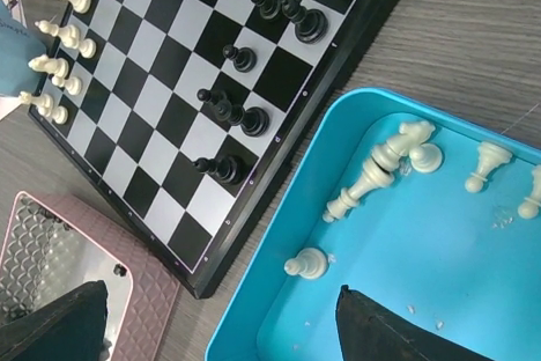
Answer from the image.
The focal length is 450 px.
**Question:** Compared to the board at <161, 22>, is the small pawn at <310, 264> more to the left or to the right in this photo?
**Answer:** right

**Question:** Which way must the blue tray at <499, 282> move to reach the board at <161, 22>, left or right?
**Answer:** left

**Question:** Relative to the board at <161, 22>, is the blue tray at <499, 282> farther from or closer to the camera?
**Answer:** closer

